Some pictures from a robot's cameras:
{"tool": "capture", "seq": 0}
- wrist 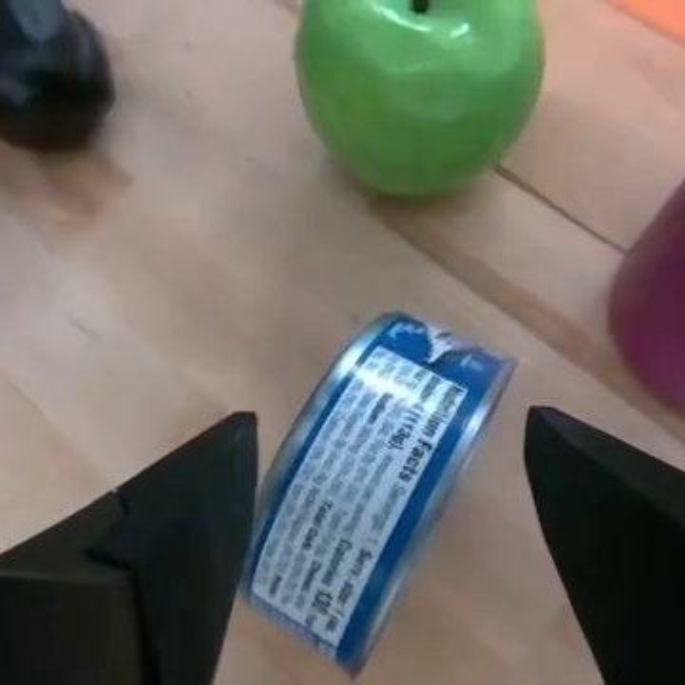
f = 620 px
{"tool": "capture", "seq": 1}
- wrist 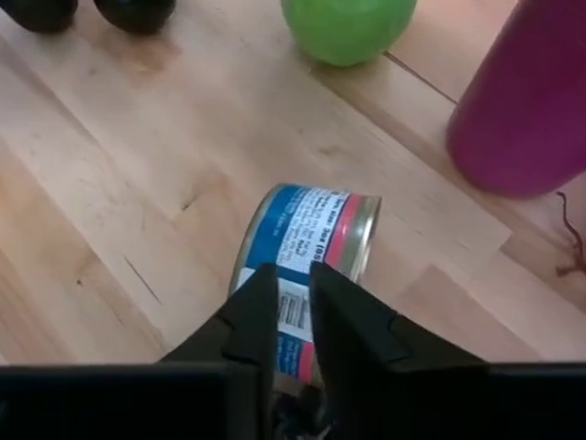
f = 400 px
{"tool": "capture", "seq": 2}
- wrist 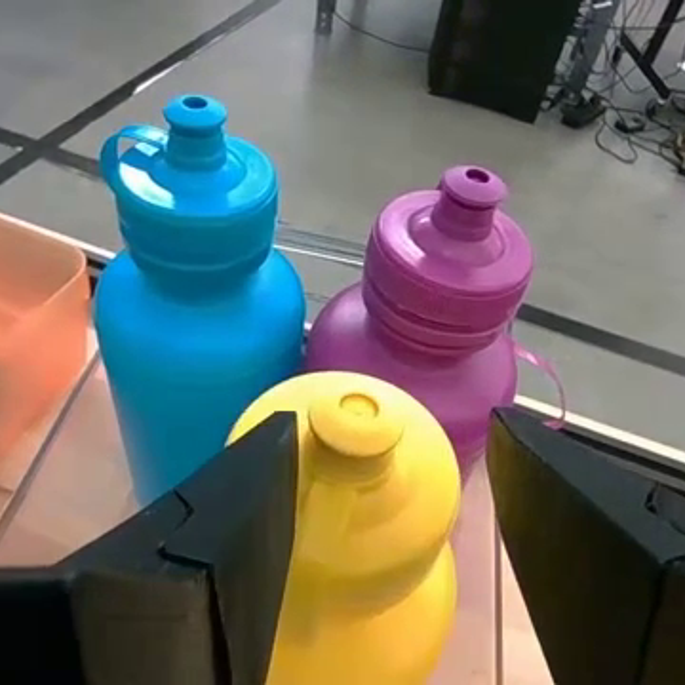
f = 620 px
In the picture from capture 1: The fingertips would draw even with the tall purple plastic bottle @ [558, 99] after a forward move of 6 centimetres.
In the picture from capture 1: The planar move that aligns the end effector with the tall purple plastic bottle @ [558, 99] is 10 centimetres right and 4 centimetres up.
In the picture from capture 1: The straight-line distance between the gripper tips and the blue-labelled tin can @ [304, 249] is 3 centimetres.
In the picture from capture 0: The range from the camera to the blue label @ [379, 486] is 12 centimetres.
